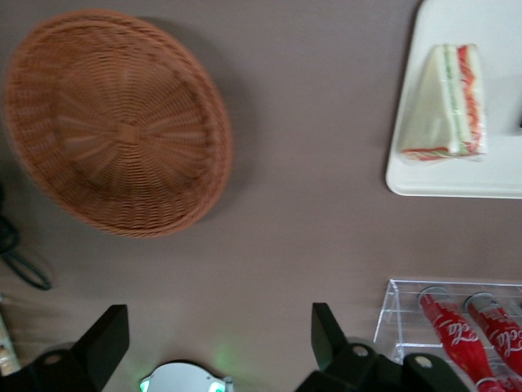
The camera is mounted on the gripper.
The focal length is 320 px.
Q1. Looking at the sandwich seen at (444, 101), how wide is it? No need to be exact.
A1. 87 mm

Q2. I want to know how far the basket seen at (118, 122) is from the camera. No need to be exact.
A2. 437 mm

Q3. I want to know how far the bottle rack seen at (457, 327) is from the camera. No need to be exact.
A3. 476 mm

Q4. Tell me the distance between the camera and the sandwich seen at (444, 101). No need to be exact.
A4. 358 mm

